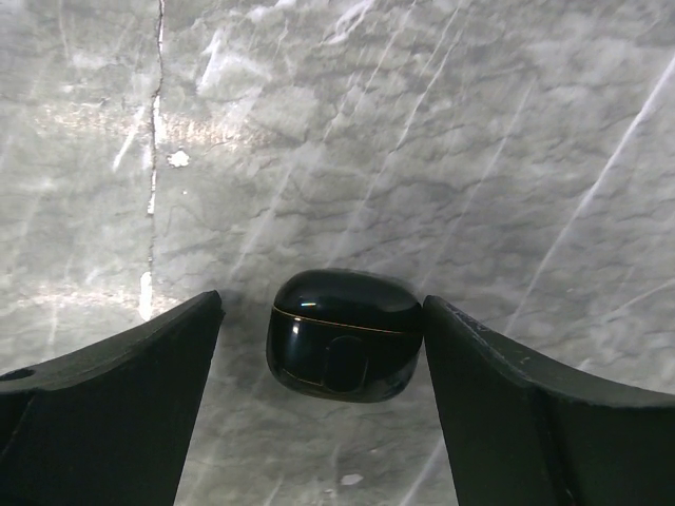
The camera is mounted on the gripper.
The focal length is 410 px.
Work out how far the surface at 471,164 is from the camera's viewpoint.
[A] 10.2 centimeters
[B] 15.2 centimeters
[B] 15.2 centimeters
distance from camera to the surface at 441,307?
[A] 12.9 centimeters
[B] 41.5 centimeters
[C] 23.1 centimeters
[A] 12.9 centimeters
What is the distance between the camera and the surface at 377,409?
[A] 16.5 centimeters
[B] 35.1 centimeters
[A] 16.5 centimeters
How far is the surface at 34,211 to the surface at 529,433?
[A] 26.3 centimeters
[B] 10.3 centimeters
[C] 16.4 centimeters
[C] 16.4 centimeters
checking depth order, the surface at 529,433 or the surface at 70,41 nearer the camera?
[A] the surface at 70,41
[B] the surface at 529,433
[B] the surface at 529,433
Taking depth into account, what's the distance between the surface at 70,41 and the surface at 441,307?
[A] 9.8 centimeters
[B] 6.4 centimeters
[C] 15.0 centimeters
[C] 15.0 centimeters
